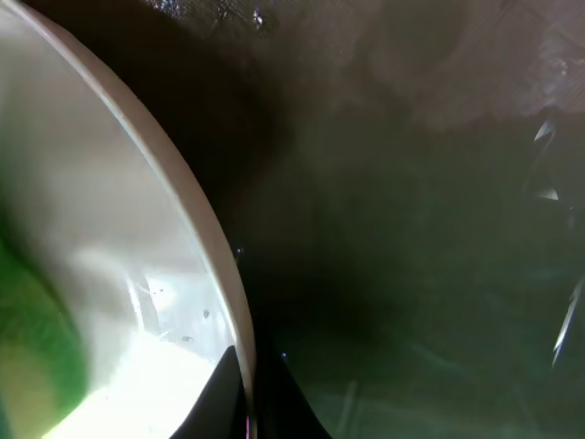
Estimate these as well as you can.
measured depth of the wet tray located at (451, 244) (inches): 3.0
farther from camera (the spot at (66, 392) vs the spot at (558, 135)): spot at (66, 392)
the spot at (57, 249) distance from lens (inches): 4.3
the spot at (195, 259) range from camera (inches): 3.7
real distance the wet tray located at (451, 244) to the spot at (390, 112) (inches): 1.0
